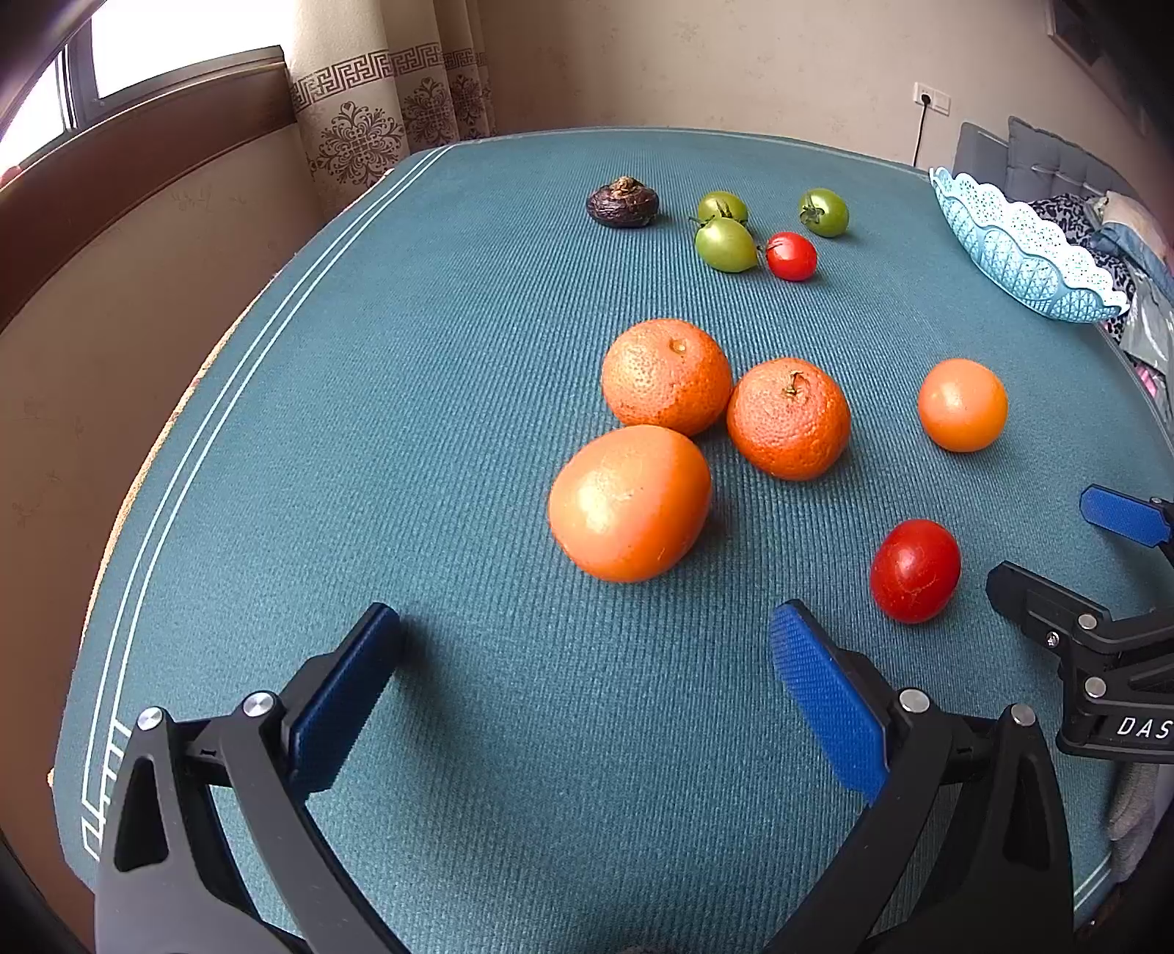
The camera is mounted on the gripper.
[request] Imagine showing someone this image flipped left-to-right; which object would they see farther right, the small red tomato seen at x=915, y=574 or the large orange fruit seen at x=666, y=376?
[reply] the large orange fruit
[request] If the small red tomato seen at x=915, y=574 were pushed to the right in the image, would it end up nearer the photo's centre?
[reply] no
